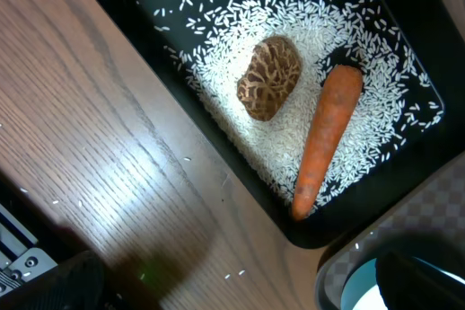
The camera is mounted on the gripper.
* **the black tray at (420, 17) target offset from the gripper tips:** right by 0.134 meters; up by 0.075 meters; forward by 0.168 meters
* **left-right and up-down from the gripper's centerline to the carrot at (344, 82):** right by 0.078 meters; up by 0.031 meters
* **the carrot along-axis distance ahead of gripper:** 0.149 meters
